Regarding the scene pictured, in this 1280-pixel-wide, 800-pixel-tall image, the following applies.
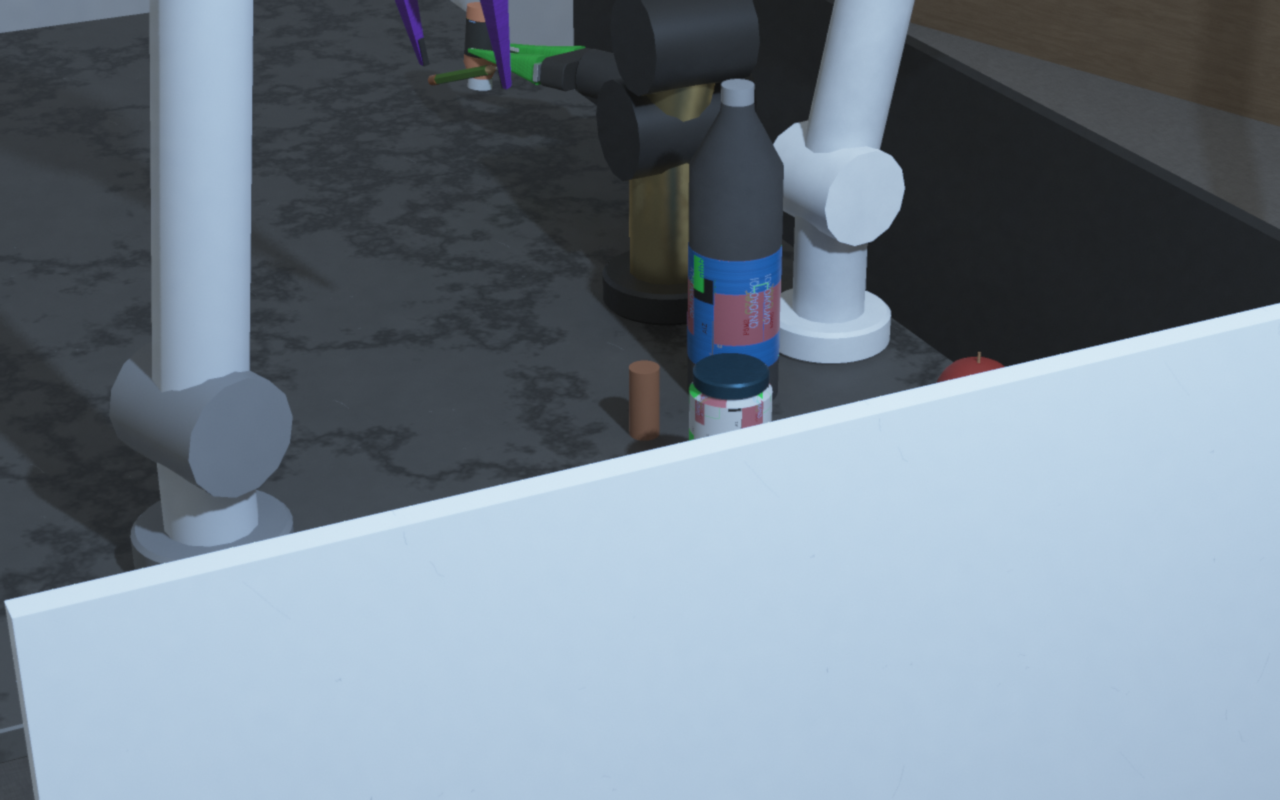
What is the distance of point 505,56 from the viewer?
1905 millimetres

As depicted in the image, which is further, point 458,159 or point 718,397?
point 458,159

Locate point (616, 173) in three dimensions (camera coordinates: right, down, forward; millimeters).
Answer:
(-24, -230, 2311)

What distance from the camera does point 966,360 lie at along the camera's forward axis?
82.89 inches

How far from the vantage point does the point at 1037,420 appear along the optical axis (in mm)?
1521

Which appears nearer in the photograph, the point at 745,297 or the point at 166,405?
the point at 166,405

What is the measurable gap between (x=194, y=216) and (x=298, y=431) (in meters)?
0.412

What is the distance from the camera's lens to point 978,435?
1503 millimetres

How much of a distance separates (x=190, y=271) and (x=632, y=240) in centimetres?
67.1

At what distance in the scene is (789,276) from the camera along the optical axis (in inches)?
96.50

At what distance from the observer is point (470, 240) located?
254.2 cm

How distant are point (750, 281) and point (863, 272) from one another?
19.1 centimetres

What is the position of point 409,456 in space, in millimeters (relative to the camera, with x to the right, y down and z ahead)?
(-212, 52, 2091)

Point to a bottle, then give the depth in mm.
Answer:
[735,237], 2089 mm

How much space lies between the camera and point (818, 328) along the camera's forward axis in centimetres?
225.2

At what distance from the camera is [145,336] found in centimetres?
232.2

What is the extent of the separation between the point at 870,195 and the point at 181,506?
2.429 feet

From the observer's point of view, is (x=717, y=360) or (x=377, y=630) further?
(x=717, y=360)
